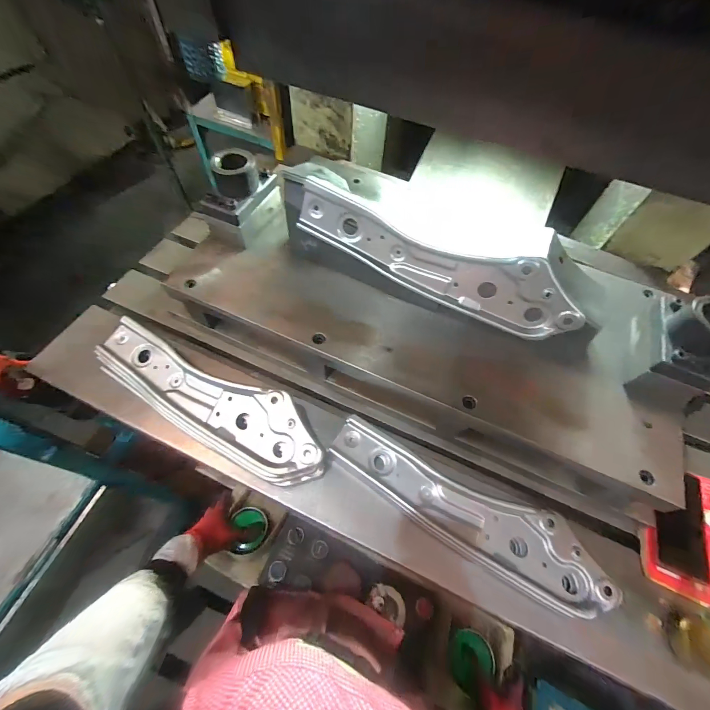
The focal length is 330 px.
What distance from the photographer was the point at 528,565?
47.4 centimetres

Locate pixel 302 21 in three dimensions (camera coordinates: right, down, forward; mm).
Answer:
(-48, -305, 306)

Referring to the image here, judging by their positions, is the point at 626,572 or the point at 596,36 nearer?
the point at 596,36

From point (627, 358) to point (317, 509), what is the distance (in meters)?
0.571

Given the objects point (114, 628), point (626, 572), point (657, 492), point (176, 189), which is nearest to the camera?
point (114, 628)

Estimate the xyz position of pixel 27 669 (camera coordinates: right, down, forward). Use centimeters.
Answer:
(-28.7, 27.6, 29.3)

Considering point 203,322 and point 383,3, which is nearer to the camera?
point 383,3

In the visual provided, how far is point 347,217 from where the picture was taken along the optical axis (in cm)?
50.9

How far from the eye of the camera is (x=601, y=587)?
459 millimetres

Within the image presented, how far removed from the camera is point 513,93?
338mm

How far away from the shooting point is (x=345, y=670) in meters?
0.261

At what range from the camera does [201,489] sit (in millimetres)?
1357

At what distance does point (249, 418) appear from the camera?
0.539m

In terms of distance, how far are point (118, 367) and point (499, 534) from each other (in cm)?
68.5

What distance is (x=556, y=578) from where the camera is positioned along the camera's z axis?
46.8 centimetres

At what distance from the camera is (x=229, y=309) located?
0.571 m

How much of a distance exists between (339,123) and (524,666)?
1719 mm

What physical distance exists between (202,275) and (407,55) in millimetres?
432

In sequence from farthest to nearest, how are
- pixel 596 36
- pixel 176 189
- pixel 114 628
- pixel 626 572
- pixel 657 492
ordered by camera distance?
pixel 176 189
pixel 626 572
pixel 657 492
pixel 114 628
pixel 596 36

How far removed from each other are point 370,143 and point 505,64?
741 mm

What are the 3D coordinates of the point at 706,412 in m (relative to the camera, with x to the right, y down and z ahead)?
(0.679, 0.112, 0.646)

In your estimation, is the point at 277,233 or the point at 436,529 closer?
the point at 436,529

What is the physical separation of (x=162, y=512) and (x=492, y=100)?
1468mm
